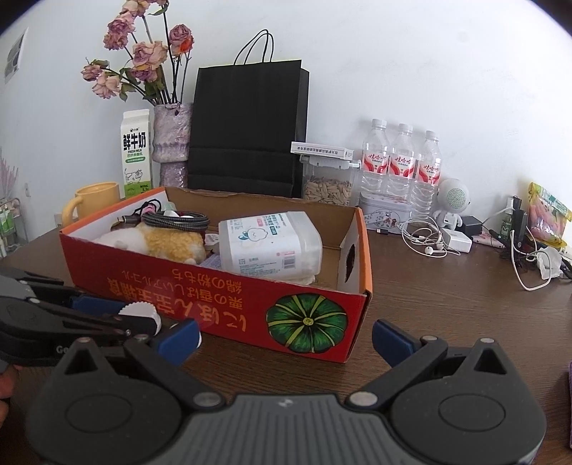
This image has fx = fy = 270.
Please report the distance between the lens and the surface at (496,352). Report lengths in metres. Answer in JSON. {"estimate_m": 0.06}
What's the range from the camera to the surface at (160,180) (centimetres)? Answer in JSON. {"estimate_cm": 61}
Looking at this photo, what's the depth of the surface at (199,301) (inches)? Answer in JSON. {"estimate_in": 8}
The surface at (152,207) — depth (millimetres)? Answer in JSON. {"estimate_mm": 318}
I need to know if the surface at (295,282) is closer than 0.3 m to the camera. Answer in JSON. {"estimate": true}
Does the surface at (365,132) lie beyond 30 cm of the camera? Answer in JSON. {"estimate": true}
